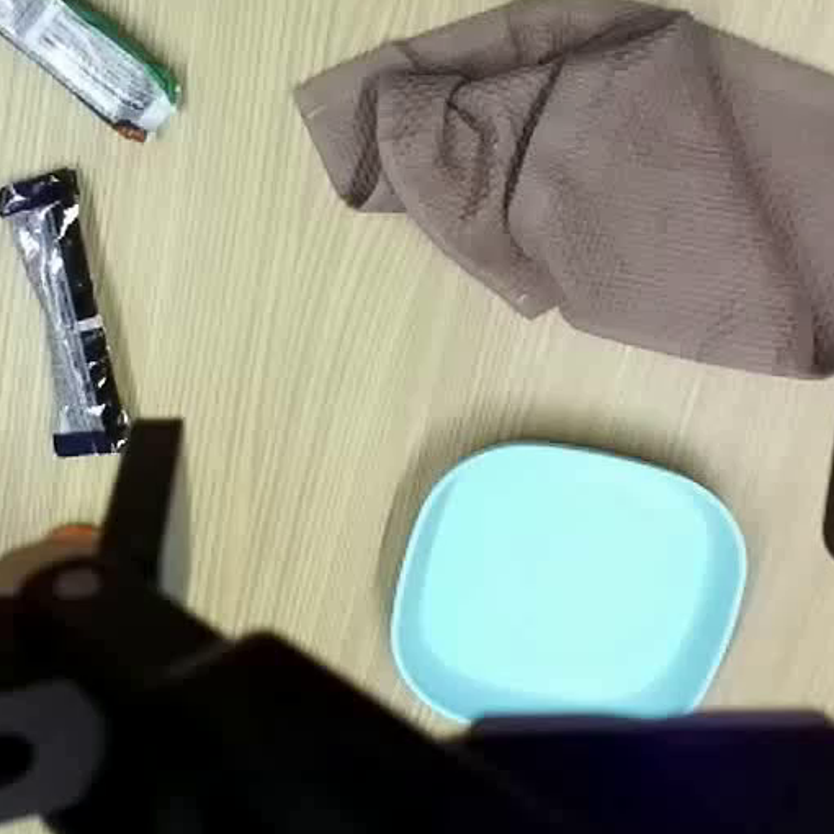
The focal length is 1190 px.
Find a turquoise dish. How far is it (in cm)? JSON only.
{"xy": [576, 553], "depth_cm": 69.3}
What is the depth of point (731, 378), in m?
0.652
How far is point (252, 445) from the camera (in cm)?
69.1
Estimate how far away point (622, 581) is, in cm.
69.5
